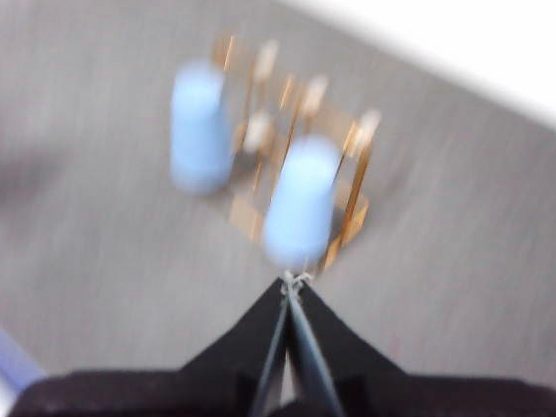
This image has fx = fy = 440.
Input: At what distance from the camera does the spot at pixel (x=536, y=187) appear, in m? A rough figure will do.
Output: 0.66 m
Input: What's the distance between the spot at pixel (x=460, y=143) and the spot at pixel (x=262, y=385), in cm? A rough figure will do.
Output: 71 cm
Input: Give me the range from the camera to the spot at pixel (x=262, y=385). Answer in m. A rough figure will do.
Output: 0.08 m
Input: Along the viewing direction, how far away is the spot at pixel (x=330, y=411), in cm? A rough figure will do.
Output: 8 cm
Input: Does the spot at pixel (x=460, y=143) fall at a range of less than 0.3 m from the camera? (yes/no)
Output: No
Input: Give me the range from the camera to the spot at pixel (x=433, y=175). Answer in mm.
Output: 663 mm
